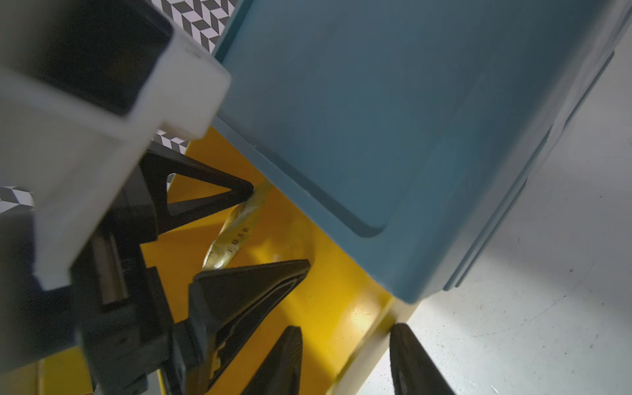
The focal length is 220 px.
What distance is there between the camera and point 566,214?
207 millimetres

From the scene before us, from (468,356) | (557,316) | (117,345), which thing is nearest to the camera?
(117,345)

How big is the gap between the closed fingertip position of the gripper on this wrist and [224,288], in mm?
55

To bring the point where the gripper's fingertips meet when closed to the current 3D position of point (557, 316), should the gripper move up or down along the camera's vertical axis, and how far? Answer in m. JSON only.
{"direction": "down", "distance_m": 0.042}

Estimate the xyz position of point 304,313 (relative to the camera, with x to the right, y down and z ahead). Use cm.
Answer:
(-1.5, 7.8, 16.9)

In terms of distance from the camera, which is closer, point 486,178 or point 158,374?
point 486,178

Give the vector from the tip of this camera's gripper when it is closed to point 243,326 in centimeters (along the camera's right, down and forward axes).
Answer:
(-5.2, 1.6, 3.4)

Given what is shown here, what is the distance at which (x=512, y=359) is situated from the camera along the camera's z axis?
205 millimetres

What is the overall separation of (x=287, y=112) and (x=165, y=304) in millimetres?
95

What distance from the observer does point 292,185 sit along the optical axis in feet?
0.27

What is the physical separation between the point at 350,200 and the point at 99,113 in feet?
0.24

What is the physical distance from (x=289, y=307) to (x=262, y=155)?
13.2 centimetres

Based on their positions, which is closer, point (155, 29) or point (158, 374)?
point (155, 29)

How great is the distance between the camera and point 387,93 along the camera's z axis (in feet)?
0.22

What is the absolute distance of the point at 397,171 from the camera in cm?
6.1

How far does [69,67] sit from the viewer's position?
0.05 m

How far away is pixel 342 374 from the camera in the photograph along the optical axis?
0.08m

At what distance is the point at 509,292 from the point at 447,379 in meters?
0.10

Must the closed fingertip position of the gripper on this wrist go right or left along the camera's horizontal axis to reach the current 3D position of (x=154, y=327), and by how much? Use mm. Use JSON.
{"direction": "left", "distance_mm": 74}

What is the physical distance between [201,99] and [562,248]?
11.84 inches

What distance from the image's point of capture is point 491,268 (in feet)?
0.75

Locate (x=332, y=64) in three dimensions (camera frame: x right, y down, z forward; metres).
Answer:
(0.003, -0.050, 0.085)

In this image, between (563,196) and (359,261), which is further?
(563,196)

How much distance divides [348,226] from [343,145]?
2.6 centimetres

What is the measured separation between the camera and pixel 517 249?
0.729 ft

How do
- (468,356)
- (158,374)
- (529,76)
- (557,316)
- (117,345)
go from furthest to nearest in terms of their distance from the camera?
(468,356)
(557,316)
(158,374)
(117,345)
(529,76)

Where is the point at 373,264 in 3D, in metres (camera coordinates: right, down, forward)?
(0.014, 0.016, 0.061)
